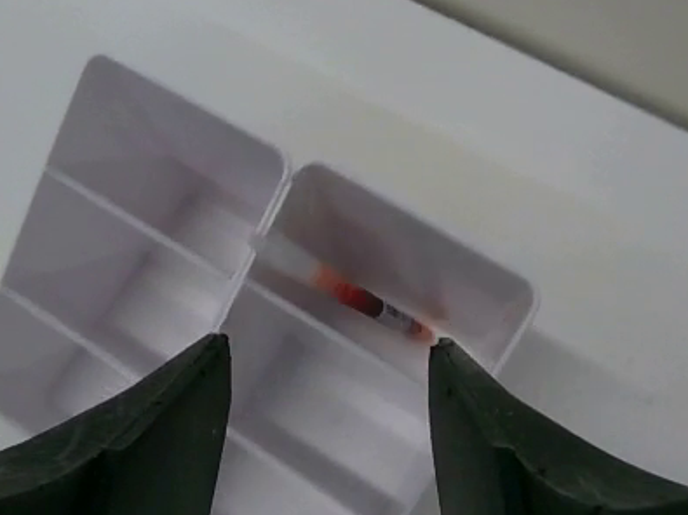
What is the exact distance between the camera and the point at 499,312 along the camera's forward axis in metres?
0.26

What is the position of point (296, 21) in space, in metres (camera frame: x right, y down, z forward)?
(-0.029, -0.144, 0.418)

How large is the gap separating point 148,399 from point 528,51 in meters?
0.36

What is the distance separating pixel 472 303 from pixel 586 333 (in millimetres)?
113

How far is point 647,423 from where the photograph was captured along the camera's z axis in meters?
0.34

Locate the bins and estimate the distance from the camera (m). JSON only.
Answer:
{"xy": [175, 131], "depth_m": 0.295}

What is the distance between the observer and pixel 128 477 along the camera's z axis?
0.277 ft

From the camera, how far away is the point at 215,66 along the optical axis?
0.41 m

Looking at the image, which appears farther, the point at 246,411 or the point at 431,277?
the point at 246,411

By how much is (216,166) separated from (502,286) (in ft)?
0.46

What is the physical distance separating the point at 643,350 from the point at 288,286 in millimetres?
196

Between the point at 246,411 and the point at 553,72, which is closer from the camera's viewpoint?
the point at 246,411

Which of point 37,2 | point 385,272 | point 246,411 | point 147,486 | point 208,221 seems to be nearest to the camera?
point 147,486

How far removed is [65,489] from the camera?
0.226 feet

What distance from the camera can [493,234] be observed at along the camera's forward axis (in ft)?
1.21

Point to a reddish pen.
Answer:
(364, 301)

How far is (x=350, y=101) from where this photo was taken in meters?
0.40

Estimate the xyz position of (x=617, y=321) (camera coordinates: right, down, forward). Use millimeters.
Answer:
(141, 33, 351)

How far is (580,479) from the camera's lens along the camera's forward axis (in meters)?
0.07
